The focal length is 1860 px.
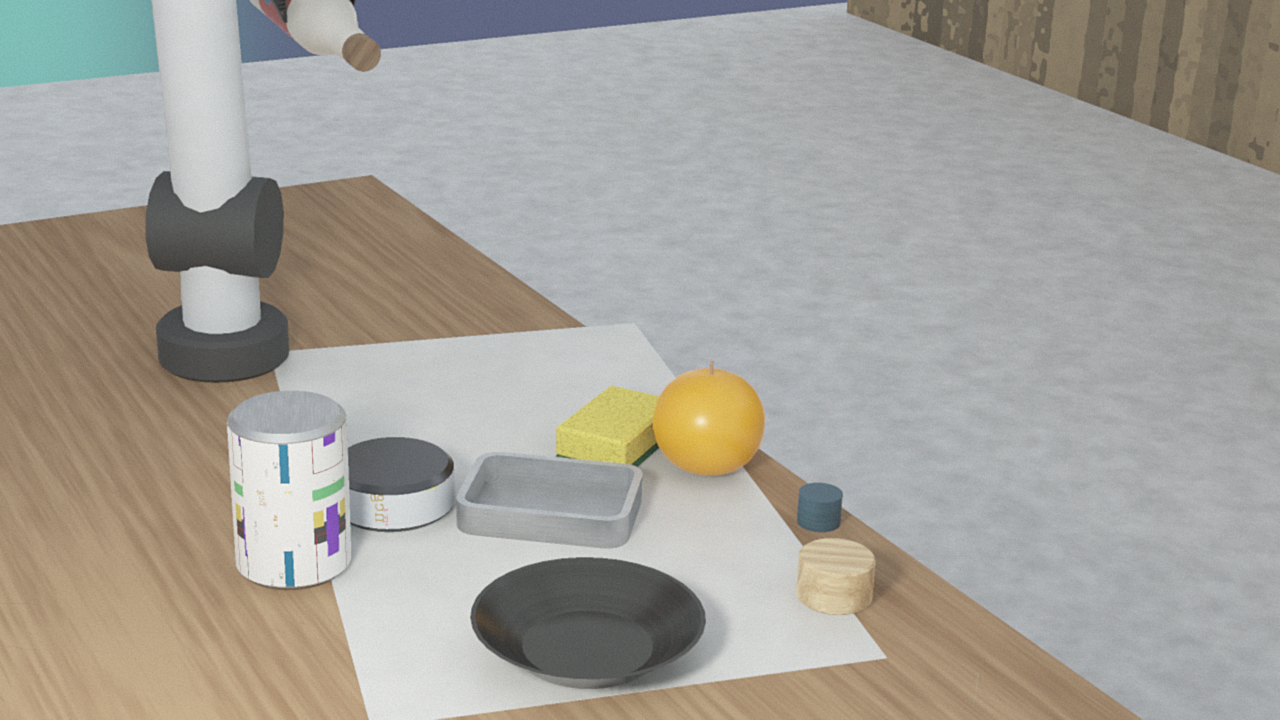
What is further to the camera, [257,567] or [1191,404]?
[1191,404]

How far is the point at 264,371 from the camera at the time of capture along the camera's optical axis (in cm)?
148.8

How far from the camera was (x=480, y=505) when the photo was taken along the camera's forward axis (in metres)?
1.25

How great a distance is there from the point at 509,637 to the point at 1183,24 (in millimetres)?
4538

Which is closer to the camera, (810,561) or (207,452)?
(810,561)

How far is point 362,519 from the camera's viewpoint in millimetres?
1253

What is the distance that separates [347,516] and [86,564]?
0.17 meters

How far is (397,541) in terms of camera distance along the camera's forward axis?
1.25 metres

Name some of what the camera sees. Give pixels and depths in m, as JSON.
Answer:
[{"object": "sponge", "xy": [610, 428], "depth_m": 1.351}, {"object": "bottle", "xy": [326, 30], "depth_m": 1.662}]

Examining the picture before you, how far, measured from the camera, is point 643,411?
4.528 ft

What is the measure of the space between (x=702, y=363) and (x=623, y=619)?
253.6 cm

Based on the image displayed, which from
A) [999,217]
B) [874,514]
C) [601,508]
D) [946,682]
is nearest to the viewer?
[946,682]

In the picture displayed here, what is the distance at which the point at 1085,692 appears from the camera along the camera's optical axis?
110.3 centimetres

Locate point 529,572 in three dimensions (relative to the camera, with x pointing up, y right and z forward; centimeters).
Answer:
(-13.4, -6.9, 116.8)

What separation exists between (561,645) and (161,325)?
1.761 feet

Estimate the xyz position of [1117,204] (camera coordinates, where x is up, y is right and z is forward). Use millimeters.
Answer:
(394, 1211, 4710)

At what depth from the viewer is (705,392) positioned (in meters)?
1.31

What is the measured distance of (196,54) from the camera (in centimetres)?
137.7
